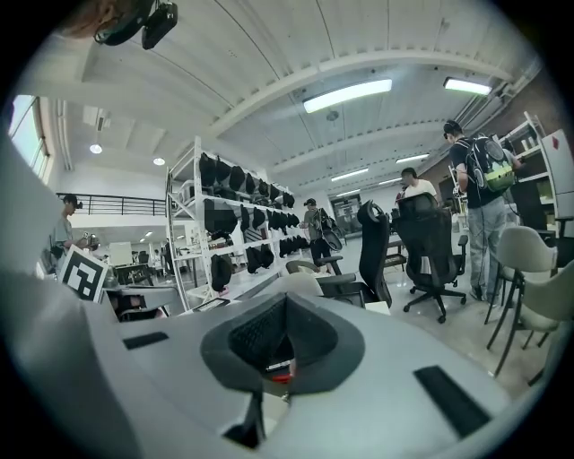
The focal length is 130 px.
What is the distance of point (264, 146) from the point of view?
7.983 ft

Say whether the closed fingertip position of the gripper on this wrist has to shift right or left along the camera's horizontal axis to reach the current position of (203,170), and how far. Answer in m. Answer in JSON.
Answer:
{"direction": "left", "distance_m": 0.632}

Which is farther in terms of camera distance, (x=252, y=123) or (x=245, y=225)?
(x=252, y=123)

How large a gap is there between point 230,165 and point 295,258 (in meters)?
1.652

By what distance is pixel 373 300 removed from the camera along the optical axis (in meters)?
0.753

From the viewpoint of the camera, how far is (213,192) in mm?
1169

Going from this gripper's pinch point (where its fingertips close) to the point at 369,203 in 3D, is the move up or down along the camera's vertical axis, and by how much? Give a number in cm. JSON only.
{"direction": "up", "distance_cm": 19.6}

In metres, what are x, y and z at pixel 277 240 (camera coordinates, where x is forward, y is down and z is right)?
(1.778, 0.190, -0.121)

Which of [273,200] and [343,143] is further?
[343,143]

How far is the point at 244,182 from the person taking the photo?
134.4 centimetres

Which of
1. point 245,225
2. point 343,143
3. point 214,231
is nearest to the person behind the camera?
point 214,231

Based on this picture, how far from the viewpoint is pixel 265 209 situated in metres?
1.632

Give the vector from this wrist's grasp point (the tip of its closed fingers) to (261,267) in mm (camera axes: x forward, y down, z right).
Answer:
(1325, 400, -270)

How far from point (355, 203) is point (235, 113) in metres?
4.364

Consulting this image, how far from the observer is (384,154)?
10.667ft

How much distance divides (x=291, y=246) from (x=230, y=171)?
4.248 ft

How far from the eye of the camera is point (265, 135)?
7.027 ft

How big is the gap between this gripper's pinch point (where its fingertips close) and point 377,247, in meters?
0.857

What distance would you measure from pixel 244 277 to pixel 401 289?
1935 millimetres

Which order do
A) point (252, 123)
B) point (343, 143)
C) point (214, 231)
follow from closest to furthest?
1. point (214, 231)
2. point (252, 123)
3. point (343, 143)

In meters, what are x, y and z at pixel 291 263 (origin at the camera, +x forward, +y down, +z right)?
(1.693, 0.471, 0.055)

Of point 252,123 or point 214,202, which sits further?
point 252,123

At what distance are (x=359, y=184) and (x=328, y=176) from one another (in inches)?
44.00

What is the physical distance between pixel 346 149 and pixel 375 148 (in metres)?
1.039

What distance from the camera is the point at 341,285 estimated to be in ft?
2.222

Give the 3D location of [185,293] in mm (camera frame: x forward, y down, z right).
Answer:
(1025, 638, -962)

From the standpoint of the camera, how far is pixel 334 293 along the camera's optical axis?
27.76 inches
